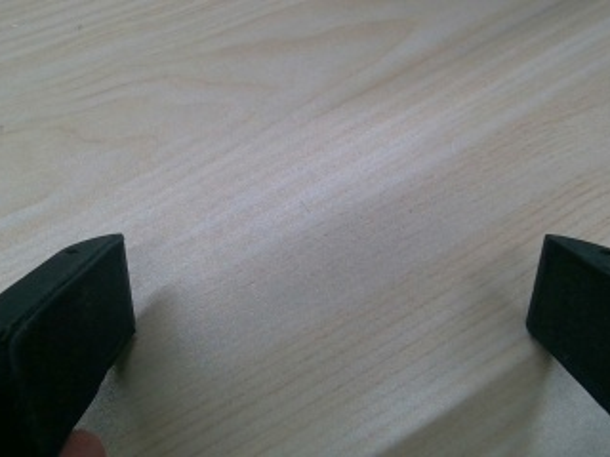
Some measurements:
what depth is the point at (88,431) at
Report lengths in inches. I'd estimate 3.5 in.
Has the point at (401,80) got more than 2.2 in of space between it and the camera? Yes
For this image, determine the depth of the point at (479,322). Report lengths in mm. Approximately 100 mm.
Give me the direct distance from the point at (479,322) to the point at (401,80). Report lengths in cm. Close to 7.8 cm.
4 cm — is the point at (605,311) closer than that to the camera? No
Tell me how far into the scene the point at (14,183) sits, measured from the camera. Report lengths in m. Depth: 0.115 m.
